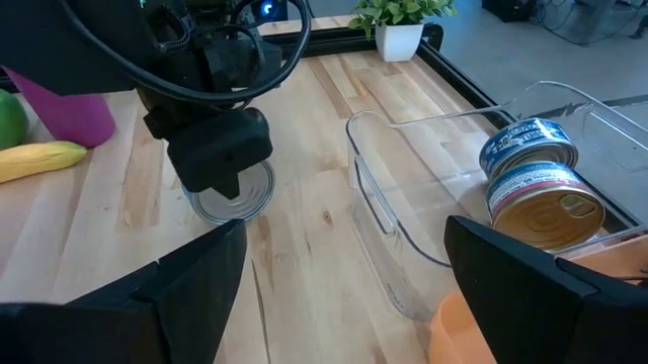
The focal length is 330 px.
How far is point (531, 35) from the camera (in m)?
2.824
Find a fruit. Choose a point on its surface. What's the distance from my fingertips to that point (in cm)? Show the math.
Where the fingertips would meet: at (354, 235), depth ~ 10.9 cm
Fruit: at (27, 160), depth ~ 37.1 cm
Forward = object depth - fingertip depth = 37.1 - 10.9 = 26.2 cm
Right of the fingertips ~ -34.6 cm
Down from the fingertips ~ -4.0 cm
Total distance = sqrt(forward**2 + right**2 + down**2) = sqrt(26.2**2 + (-34.6)**2 + (-4.0)**2) = 43.6 cm
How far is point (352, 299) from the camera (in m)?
0.286
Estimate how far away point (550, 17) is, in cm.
291.3
